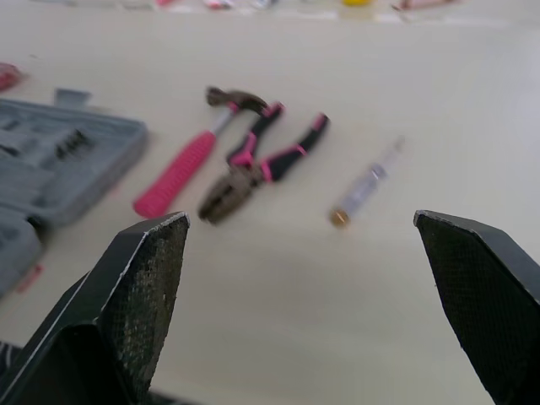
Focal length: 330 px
distance from the pliers @ x=257, y=165 to the surface at x=504, y=346 (cm) ... 21.5
the pliers @ x=257, y=165 distance to camera (cm) ... 26.3
the surface at x=89, y=196 depth value (cm) ... 24.8
range the surface at x=234, y=118 to the surface at x=42, y=172 (cm) ... 17.2
d_depth(the surface at x=234, y=118, the surface at x=42, y=172) (cm) ... 6.4
distance from camera to the surface at x=510, y=295 (cm) ... 6.2
